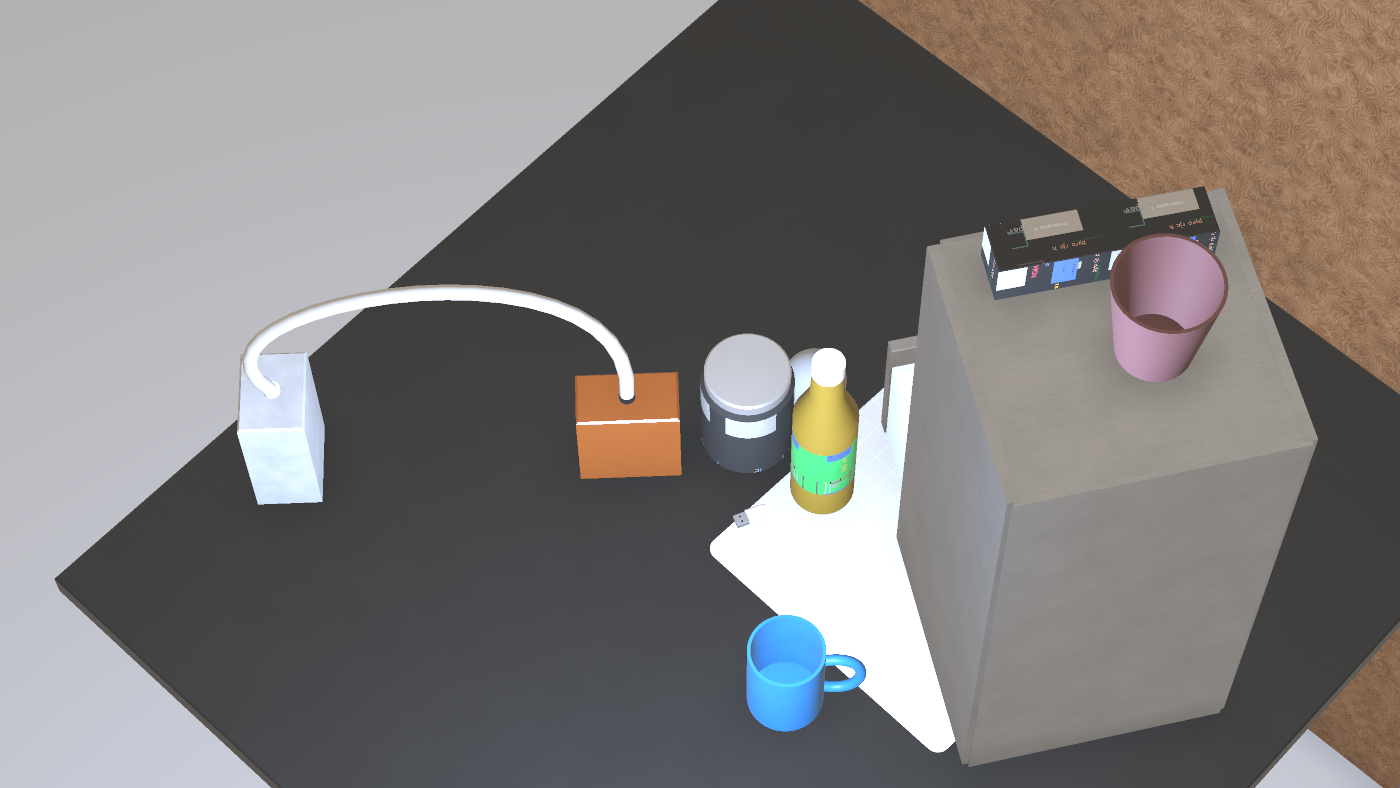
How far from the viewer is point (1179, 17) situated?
111.18 inches

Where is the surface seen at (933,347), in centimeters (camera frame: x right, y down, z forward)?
(18.8, -3.7, 243.1)

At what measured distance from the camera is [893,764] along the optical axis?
106.30 inches

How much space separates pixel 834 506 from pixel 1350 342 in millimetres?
569

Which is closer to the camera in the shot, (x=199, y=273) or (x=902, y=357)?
(x=902, y=357)

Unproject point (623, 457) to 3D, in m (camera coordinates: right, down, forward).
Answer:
(-0.071, 0.059, 2.809)

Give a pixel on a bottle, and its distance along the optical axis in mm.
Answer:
[824, 438], 2700 mm

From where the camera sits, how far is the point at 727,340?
9.102 feet

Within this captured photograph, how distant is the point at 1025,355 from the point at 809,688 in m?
0.462

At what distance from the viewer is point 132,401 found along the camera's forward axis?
152.56 inches

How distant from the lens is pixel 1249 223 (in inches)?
117.17

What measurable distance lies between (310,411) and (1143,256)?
85.3 centimetres

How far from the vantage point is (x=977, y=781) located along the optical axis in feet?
8.829

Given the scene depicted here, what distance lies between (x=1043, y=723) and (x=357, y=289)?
5.137 ft

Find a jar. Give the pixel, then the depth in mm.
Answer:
[747, 403], 2741 mm

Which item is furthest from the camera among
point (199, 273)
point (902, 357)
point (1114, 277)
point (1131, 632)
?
point (199, 273)

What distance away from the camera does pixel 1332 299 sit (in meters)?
2.961

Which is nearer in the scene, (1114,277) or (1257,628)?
(1114,277)

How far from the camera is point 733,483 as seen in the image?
2.841m
